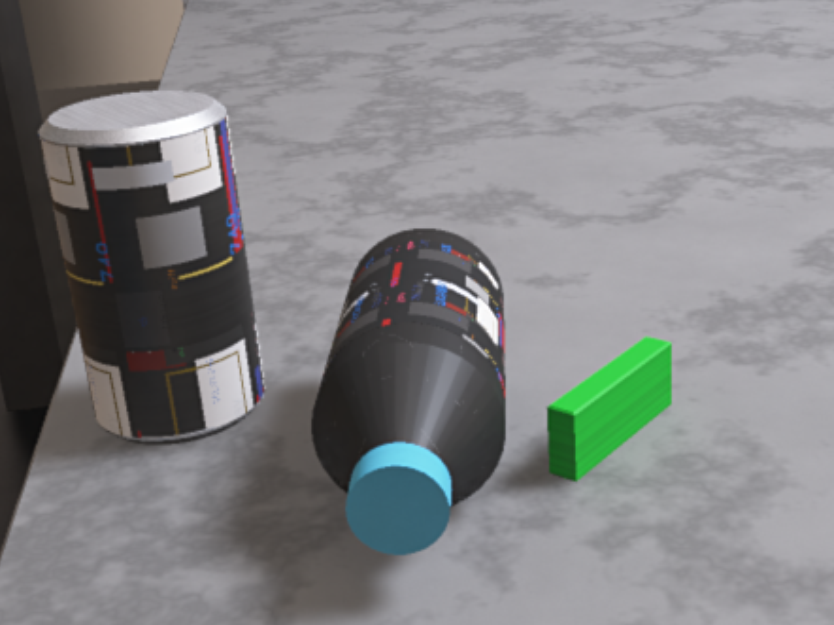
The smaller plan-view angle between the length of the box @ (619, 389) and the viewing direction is 42 degrees.
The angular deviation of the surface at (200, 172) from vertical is 0 degrees.
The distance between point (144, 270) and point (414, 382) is 0.119 meters.
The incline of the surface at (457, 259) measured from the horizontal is 29 degrees.
